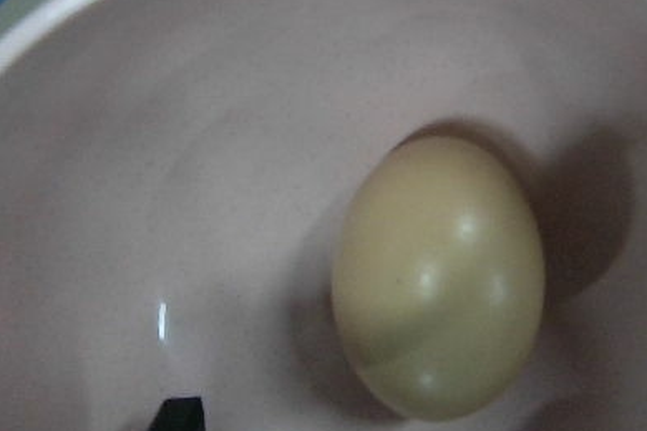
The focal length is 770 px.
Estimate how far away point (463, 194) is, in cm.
14.7
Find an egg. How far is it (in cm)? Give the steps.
Location: (438, 267)
Edge pixels: (437, 136), (437, 420)
Span in pixels = 420 - 136 = 284 px
Real span: about 5.5 cm
Distance from the camera = focal length * real span / span in pixels = 770 * 5.5 / 284 = 14.9 cm
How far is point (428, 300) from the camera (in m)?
0.146
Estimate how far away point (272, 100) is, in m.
0.160
